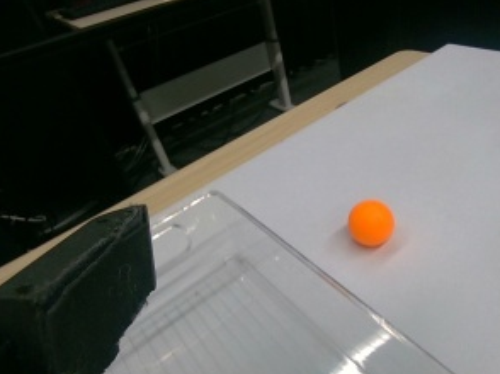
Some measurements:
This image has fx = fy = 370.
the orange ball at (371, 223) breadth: 42 mm
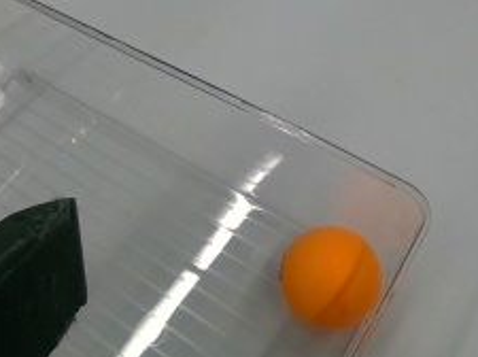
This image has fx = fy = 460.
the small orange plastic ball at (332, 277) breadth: 38 mm
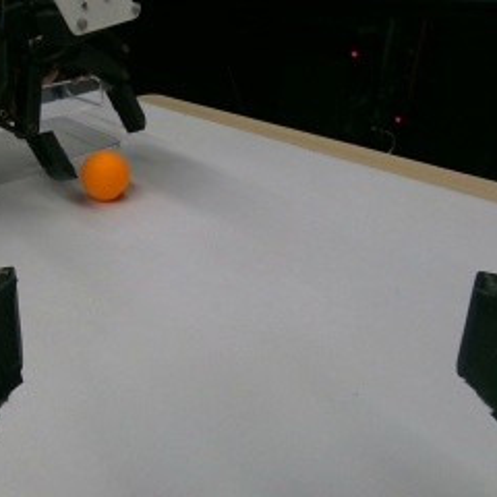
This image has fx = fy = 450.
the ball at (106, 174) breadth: 40 mm
